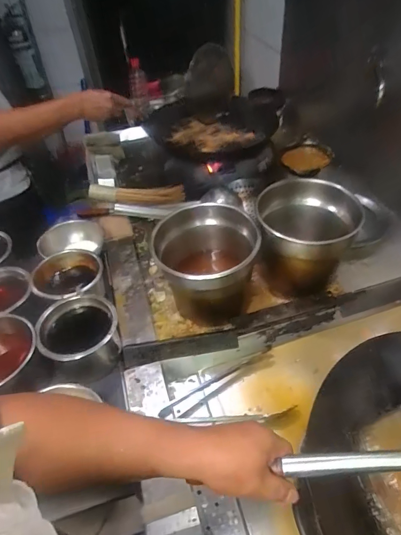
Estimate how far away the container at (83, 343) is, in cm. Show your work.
Opposite edges: (78, 295), (78, 382)
Real size ≈ 18.1 cm
Size in the image = 382 - 295 = 87 px
Focal length ≈ 360 px
Depth = focal length · real size / size in the image = 360 · 18.1 / 87 = 74.9 cm
